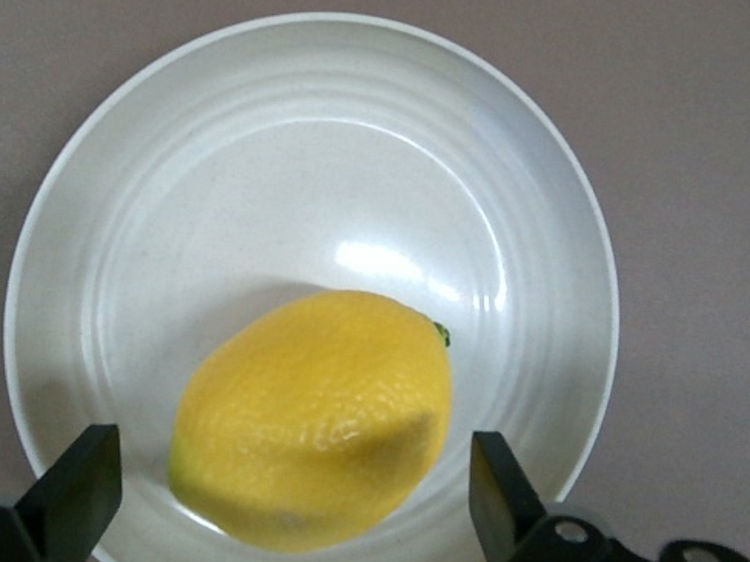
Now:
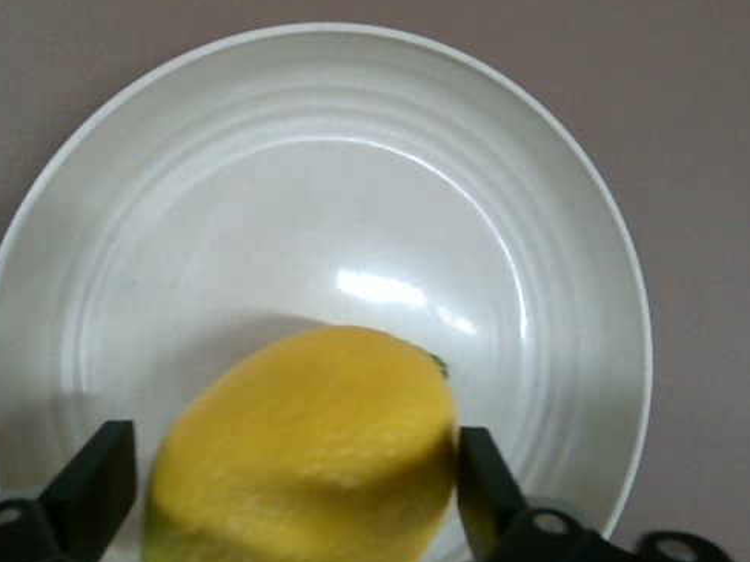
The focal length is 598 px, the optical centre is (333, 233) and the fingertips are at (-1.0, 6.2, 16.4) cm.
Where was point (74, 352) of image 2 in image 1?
[92, 315]
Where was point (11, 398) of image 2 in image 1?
[39, 356]
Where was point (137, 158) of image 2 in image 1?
[146, 139]
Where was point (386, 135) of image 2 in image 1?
[375, 116]
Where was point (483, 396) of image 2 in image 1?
[464, 356]
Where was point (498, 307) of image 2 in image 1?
[479, 274]
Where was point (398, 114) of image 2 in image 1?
[387, 96]
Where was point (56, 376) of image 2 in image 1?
[76, 337]
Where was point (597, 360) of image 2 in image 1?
[569, 322]
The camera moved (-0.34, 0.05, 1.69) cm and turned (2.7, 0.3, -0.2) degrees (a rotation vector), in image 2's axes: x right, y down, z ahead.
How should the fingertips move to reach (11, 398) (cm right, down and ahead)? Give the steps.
In image 1: (39, 356)
Lens distortion: small
Corrected for the turn = (39, 356) rotated by (-2.7, -0.3, 0.2) degrees = (31, 385)
Disparity in x = 31 − 11 = 20 px
Pixels from centre = 31 − 333 = -302 px
Depth = (focal length × move right − pixels from centre × move ahead) ÷ disparity = (598 × (-0.34) − (-302) × 1.69) ÷ 20 = (-203.32 − (-510.38)) ÷ 20 = 307.06 ÷ 20 = 15.4 cm
Right of the camera = (x − centre x) × depth ÷ focal length = (11 − 333) × 15.4 ÷ 598 = -8.3 cm
Down from the camera = (y − centre y) × depth ÷ focal length = (398 − 233) × 15.4 ÷ 598 = 4.2 cm
From the fingertips = (right, down, depth) − fingertips = (-8.3, 4.2, 15.4) − (-1.0, 6.2, 16.4) = (-7.3, -2.0, -1.0) cm
If I closed now, would that point be between the fingertips? no
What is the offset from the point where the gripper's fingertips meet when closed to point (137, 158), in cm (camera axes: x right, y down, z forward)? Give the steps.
In image 1: (146, 139)
Lens distortion: small
Corrected for the turn = (146, 139) rotated by (-2.7, -0.3, 0.2) degrees = (144, 167)
Disparity in y = 167 − 158 = 9 px, too small to triangulate
Depth by eye ≈ 16.8 cm
Right of the camera = (x − centre x) × depth ÷ focal length = (137 − 333) × 16.8 ÷ 598 = -5.5 cm
Down from the camera = (y − centre y) × depth ÷ focal length = (158 − 233) × 16.8 ÷ 598 = -2.1 cm
From the fingertips = (right, down, depth) − fingertips = (-5.5, -2.1, 16.8) − (-1.0, 6.2, 16.4) = (-4.5, -8.3, 0.4) cm
If I closed now, would that point be between the fingertips? no
